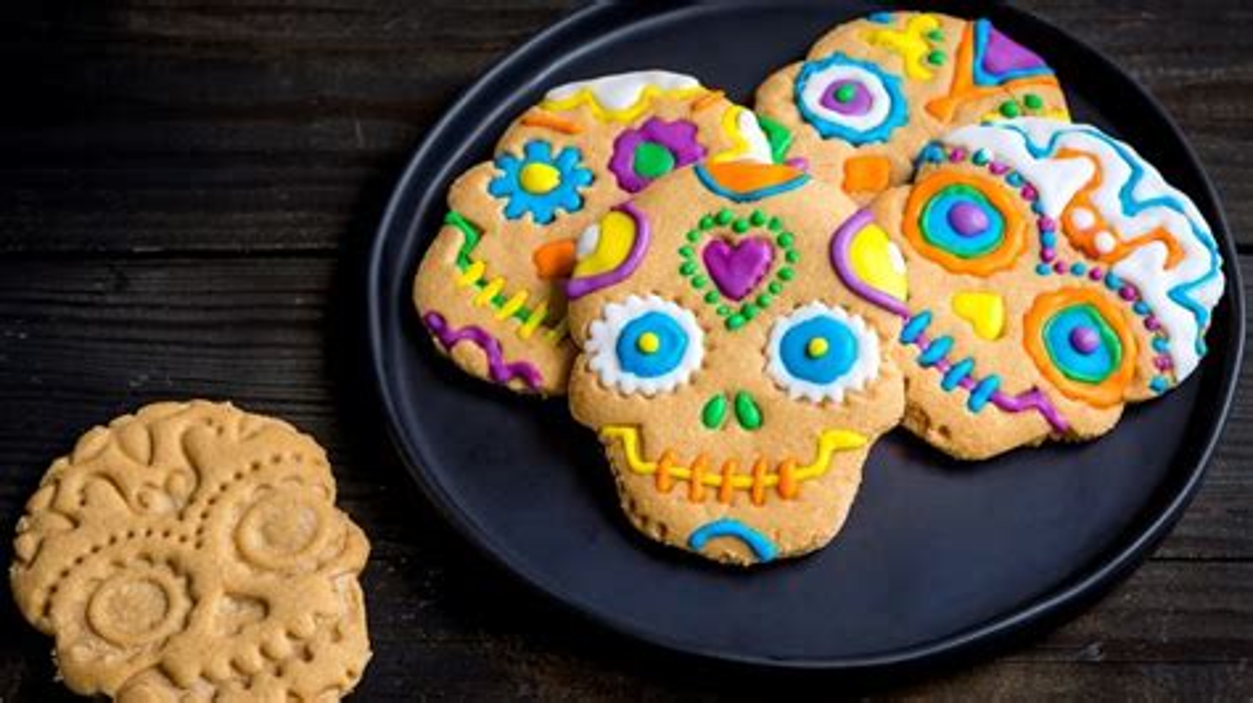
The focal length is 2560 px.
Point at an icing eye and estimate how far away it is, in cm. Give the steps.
Location: (820, 352)
Endpoints: (767, 352), (876, 355)
Size in the image = √((876 - 767)² + (355 - 352)²) = 109 px
Physical size ≈ 2.5 cm
Depth = focal length · physical size / size in the image = 2560 · 2.5 / 109 = 58.7 cm
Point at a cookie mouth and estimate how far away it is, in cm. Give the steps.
Location: (730, 466)
Endpoints: (601, 440), (865, 445)
Size in the image = √((865 - 601)² + (445 - 440)²) = 264 px
Physical size ≈ 6.0 cm
Depth = focal length · physical size / size in the image = 2560 · 6.0 / 264 = 58.2 cm
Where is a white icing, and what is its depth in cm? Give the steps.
Location: (1114, 215)
Endpoints: (1008, 120), (1212, 307)
Size in the image = √((1212 - 1008)² + (307 - 120)²) = 277 px
Physical size ≈ 6.5 cm
Depth = focal length · physical size / size in the image = 2560 · 6.5 / 277 = 60.1 cm
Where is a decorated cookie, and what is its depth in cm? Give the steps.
Location: (738, 358)
Endpoints: (733, 167), (744, 564)
Size in the image = √((744 - 733)² + (564 - 167)²) = 397 px
Physical size ≈ 9.1 cm
Depth = focal length · physical size / size in the image = 2560 · 9.1 / 397 = 58.7 cm
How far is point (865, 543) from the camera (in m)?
0.59
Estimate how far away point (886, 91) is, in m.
0.63
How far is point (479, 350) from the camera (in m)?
0.60
